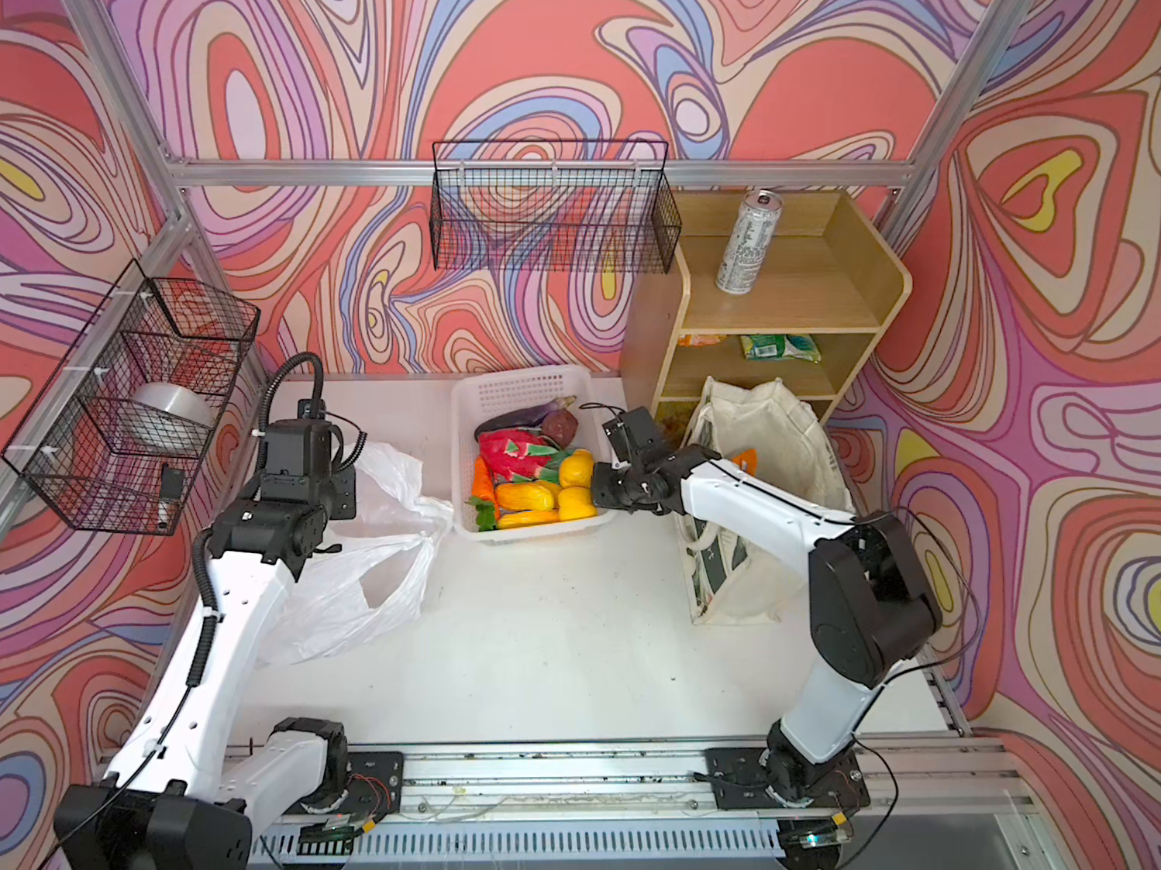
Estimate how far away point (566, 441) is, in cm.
104.1
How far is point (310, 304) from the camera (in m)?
1.141
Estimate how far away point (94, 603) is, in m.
0.768
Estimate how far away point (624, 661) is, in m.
0.851
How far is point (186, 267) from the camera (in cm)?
100.3
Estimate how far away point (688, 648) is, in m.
0.870
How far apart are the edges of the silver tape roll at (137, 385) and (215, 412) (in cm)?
10.2
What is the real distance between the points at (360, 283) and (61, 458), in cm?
59.7
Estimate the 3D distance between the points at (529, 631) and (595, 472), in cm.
27.0
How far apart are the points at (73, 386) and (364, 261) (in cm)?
53.0
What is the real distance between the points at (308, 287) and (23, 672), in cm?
73.8
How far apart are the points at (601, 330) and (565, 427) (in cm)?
27.6
